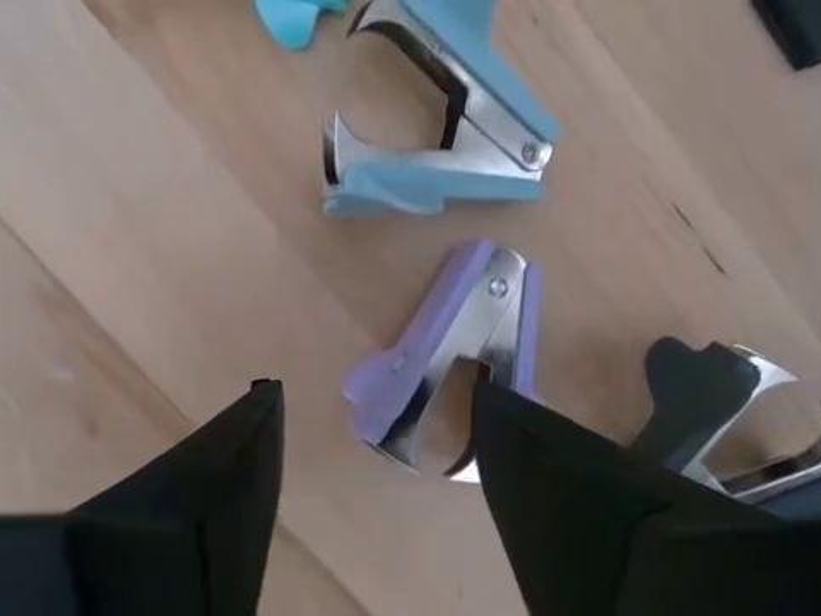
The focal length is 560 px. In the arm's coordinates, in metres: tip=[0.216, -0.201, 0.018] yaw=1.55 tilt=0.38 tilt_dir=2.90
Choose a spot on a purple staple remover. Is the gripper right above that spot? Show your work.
Purple staple remover: pixel (445, 349)
Spot straight below the gripper: (369, 399)
Error right in the picture ≈ 0.017 m
Error up in the picture ≈ 0.011 m
Picture right, in the arm's axes = (cos(yaw), sin(yaw)) = (cos(1.55), sin(1.55)) = (0.021, 1.000)
Picture up, in the arm's axes = (-sin(yaw), cos(yaw)) = (-1.000, 0.021)
Move = error right · picture right + error up · picture up = 0.017 · (0.021, 1.000) + 0.011 · (-1.000, 0.021) = (-0.011, 0.017) m
Target = tip + move = (0.216, -0.201) + (-0.011, 0.017) = (0.205, -0.184) m
Distance to move = √((-0.011)² + 0.017²) = 0.02025 m
Lined up (within 0.02 m)? 0.02025 ≥ 0.02, so no
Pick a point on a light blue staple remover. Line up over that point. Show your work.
Light blue staple remover: pixel (490, 156)
Spot straight below the gripper: (369, 399)
Error right in the picture ≈ 0.026 m
Error up in the picture ≈ 0.054 m
Picture right, in the arm's axes = (cos(yaw), sin(yaw)) = (cos(1.55), sin(1.55)) = (0.021, 1.000)
Picture up, in the arm's axes = (-sin(yaw), cos(yaw)) = (-1.000, 0.021)
Move = error right · picture right + error up · picture up = 0.026 · (0.021, 1.000) + 0.054 · (-1.000, 0.021) = (-0.053, 0.027) m
Target = tip + move = (0.216, -0.201) + (-0.053, 0.027) = (0.163, -0.174) m
Distance to move = √((-0.053)² + 0.027²) = 0.059 m
Lined up before the move (within 0.02 m)? 0.059 ≥ 0.02, so no
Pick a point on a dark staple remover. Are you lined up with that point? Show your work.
Dark staple remover: pixel (700, 397)
Spot straight below the gripper: (369, 399)
Error right in the picture ≈ 0.078 m
Error up in the picture ≈ -0.001 m
Picture right, in the arm's axes = (cos(yaw), sin(yaw)) = (cos(1.55), sin(1.55)) = (0.021, 1.000)
Picture up, in the arm's axes = (-sin(yaw), cos(yaw)) = (-1.000, 0.021)
Move = error right · picture right + error up · picture up = 0.078 · (0.021, 1.000) + (-0.001) · (-1.000, 0.021) = (0.003, 0.078) m
Target = tip + move = (0.216, -0.201) + (0.003, 0.078) = (0.219, -0.123) m
Distance to move = √(0.003² + 0.078²) = 0.078 m
Lined up (within 0.02 m)? 0.078 ≥ 0.02, so no
